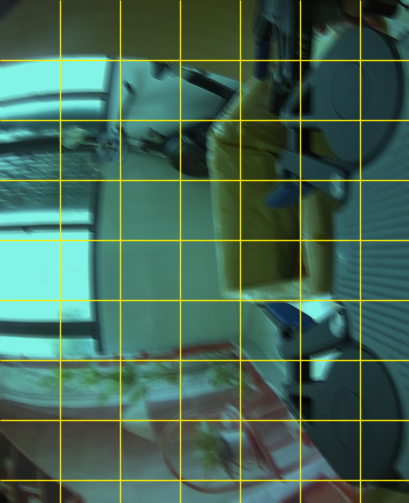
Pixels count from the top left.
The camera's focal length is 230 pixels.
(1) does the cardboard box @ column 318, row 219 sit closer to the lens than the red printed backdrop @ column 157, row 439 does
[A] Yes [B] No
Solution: A
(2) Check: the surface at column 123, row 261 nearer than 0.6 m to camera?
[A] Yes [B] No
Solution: B
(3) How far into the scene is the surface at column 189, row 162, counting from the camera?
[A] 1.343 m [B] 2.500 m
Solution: A
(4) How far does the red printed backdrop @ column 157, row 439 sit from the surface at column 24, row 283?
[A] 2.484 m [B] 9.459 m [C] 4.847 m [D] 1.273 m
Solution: D
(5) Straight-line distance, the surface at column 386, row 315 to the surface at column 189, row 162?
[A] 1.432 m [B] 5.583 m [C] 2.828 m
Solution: A
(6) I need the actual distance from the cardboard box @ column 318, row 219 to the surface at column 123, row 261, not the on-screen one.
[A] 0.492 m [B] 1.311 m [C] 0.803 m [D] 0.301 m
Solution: B
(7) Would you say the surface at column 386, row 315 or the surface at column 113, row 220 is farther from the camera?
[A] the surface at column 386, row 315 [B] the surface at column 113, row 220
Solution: B
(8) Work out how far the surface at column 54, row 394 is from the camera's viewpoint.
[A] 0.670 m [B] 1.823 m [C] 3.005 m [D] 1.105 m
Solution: A
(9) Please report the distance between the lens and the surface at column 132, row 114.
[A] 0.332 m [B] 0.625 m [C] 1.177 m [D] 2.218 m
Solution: C
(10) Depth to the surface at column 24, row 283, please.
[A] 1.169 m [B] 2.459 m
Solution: A
